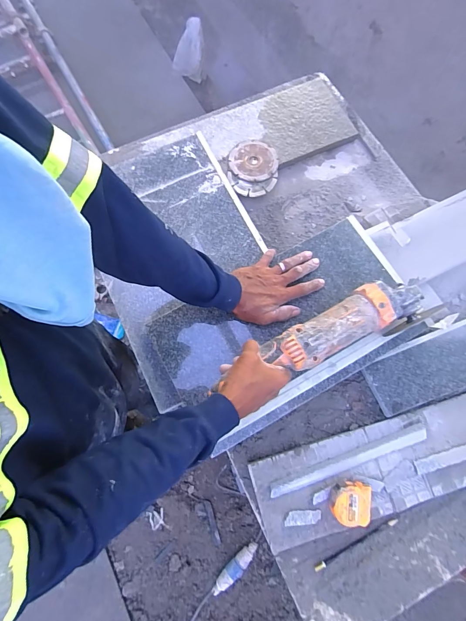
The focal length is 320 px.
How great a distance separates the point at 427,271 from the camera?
0.60m

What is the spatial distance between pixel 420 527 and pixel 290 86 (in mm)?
909

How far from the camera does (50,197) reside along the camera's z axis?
0.745 ft

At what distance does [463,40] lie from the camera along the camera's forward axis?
0.88m

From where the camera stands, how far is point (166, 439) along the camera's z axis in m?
0.37

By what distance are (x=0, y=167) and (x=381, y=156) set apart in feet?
2.43

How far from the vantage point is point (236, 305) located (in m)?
0.53

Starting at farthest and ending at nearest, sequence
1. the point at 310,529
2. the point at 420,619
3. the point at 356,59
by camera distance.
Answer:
1. the point at 356,59
2. the point at 420,619
3. the point at 310,529

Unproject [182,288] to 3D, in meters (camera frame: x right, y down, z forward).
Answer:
(-0.073, -0.031, 0.474)

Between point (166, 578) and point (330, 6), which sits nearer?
point (166, 578)

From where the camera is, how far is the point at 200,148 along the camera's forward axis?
0.69 metres

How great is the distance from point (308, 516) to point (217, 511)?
0.81 metres

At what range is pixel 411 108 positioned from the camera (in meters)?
1.10

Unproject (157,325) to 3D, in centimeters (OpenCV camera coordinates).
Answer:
(-13.0, 2.5, 56.4)

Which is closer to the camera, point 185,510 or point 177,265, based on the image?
point 177,265

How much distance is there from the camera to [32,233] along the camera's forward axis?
0.23m

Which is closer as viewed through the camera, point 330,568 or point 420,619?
point 330,568

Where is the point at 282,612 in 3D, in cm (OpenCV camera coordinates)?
(16.4, 100.2, 107.6)

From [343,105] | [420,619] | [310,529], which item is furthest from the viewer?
[420,619]

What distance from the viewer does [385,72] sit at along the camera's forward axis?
3.734 ft

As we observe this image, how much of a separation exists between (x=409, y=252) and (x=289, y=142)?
1.137ft

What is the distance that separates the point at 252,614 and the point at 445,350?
1.10 m

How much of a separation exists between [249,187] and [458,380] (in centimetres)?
52.6
